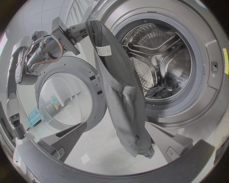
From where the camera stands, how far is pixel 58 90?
24.9 cm

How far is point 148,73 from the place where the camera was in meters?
0.421

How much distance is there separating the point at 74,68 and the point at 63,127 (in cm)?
35.6

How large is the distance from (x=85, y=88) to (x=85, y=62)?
0.395 feet

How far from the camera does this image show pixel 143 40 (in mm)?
323

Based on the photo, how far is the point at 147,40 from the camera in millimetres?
303

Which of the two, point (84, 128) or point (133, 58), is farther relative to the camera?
point (133, 58)

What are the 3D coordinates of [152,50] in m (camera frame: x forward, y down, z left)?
(0.302, -0.257, -0.236)

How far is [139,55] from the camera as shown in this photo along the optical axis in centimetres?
38.3

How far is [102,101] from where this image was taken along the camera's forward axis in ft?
1.019

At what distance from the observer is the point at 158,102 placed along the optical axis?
23.1 centimetres

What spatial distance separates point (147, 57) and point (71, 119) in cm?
61.4

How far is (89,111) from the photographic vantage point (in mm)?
303

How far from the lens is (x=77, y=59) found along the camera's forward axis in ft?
0.778

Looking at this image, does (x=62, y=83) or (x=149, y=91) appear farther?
(x=149, y=91)

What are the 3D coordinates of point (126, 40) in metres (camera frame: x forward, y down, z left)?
(0.375, -0.383, -0.085)

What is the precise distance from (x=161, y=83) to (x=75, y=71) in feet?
1.756

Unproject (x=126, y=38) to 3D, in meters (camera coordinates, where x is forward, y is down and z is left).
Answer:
(0.367, -0.388, -0.089)

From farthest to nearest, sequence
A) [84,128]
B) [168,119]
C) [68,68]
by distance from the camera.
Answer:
1. [68,68]
2. [168,119]
3. [84,128]

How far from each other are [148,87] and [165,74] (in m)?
0.173

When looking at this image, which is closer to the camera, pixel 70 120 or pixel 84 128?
pixel 84 128

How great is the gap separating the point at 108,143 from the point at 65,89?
509 millimetres

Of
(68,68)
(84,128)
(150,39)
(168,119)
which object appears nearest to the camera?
(84,128)
